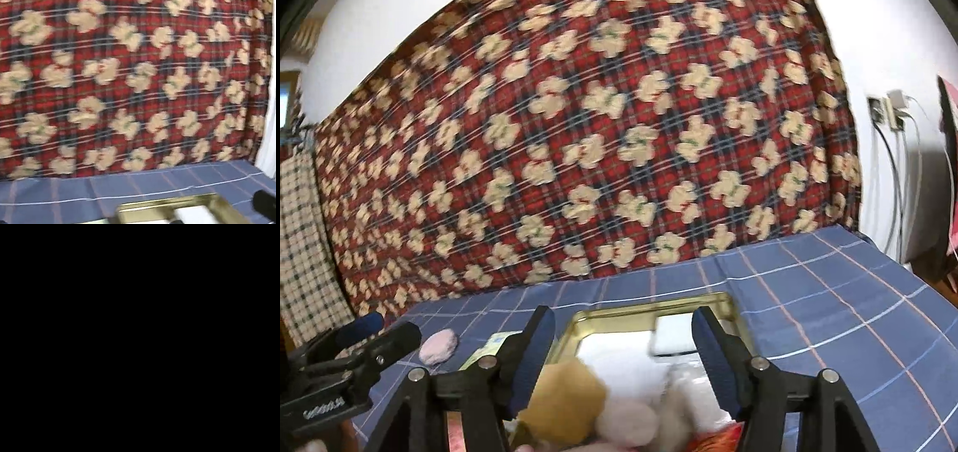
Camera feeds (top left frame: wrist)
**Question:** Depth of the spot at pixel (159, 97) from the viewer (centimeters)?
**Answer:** 54.1 cm

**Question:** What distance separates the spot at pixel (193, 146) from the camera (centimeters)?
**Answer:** 61.4 cm

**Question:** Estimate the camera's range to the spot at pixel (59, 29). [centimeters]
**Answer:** 39.0 cm

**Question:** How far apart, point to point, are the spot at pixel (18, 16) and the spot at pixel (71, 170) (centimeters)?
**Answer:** 36.0 cm

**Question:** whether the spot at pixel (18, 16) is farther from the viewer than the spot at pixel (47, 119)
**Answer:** No

